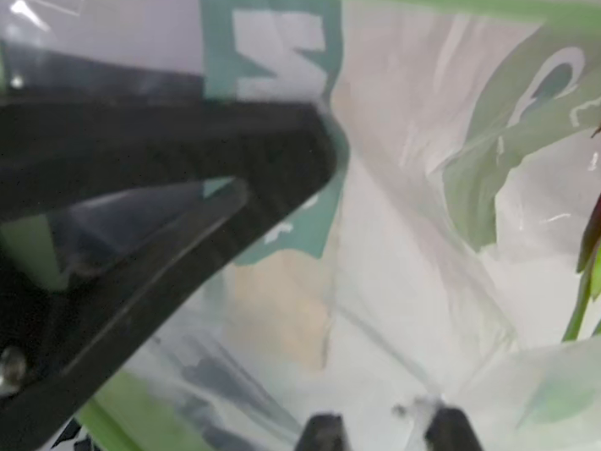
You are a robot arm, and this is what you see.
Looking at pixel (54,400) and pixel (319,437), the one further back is pixel (54,400).
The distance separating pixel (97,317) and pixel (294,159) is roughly 48 mm.
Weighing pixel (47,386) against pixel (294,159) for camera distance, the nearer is pixel (294,159).
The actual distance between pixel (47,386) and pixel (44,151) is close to 46 mm.
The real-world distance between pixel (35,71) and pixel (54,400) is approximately 56 mm.
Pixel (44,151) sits 86 mm from the camera.
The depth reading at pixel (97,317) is 115 mm.
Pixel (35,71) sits 95 mm from the camera.
